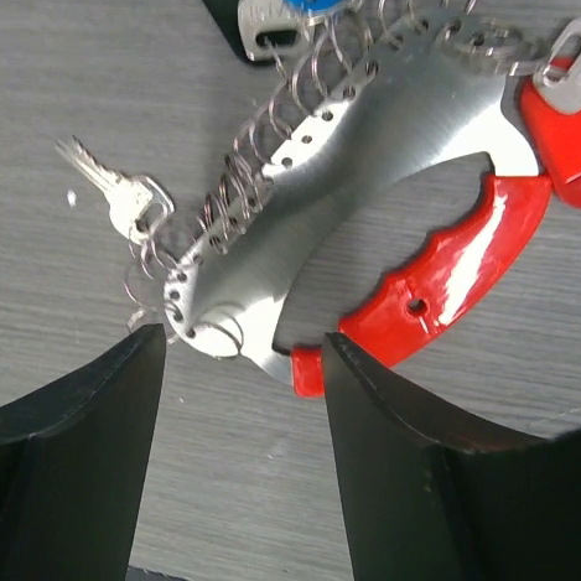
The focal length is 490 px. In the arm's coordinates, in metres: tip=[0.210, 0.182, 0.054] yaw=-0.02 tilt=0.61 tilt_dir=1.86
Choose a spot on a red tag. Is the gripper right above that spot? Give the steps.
Red tag: at (579, 148)
Going straight down, the gripper lands at: (265, 297)
Offset right in the image ≈ 0.099 m
Offset up in the image ≈ 0.059 m
Image right, in the arm's axes = (cos(yaw), sin(yaw)) = (cos(-0.02), sin(-0.02)) = (1.000, -0.020)
Image up, in the arm's axes = (-sin(yaw), cos(yaw)) = (0.020, 1.000)
Move = offset right × image right + offset up × image up = 0.099 × (1.000, -0.020) + 0.059 × (0.020, 1.000) = (0.100, 0.057) m
Goal = tip + move = (0.210, 0.182) + (0.100, 0.057) = (0.310, 0.239) m
Distance to move = √(0.100² + 0.057²) = 0.115 m
Lined up (within 0.02 m)? 0.115 ≥ 0.02, so no
